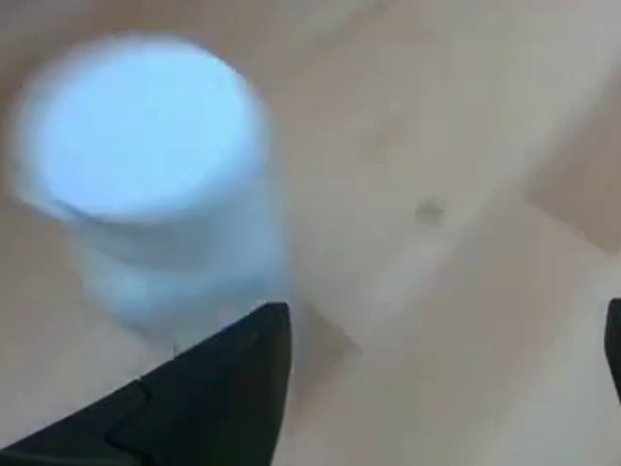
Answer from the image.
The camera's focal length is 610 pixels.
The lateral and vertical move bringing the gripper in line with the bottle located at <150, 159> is 2.0 inches left and 1.2 inches up.
